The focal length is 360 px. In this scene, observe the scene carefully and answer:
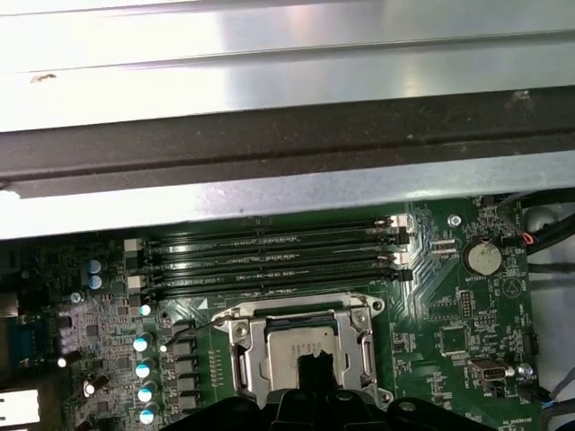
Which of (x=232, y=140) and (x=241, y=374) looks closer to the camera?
(x=232, y=140)

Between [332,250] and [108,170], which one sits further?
[332,250]

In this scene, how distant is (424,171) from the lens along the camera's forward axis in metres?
0.064

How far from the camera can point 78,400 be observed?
207mm

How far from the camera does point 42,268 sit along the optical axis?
0.680 ft

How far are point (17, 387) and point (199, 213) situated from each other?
0.191 m

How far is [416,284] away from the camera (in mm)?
214

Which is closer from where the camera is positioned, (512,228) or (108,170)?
(108,170)

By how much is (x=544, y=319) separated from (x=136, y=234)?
0.264 meters

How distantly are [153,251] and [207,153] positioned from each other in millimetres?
157

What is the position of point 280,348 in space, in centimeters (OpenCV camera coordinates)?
(-0.3, 7.3, 20.3)

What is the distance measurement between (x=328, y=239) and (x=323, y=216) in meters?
0.014

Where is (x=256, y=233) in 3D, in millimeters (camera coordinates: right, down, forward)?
(-17, 8, 210)

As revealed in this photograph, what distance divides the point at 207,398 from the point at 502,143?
206 millimetres

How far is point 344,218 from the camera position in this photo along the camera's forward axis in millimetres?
212

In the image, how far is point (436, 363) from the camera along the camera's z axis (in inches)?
8.41

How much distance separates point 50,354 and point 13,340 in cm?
2.1

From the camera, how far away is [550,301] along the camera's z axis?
232 millimetres

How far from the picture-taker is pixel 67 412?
206mm

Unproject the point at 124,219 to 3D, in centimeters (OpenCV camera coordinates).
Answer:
(-2.9, 0.0, 6.3)

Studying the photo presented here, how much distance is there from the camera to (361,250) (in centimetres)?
21.1
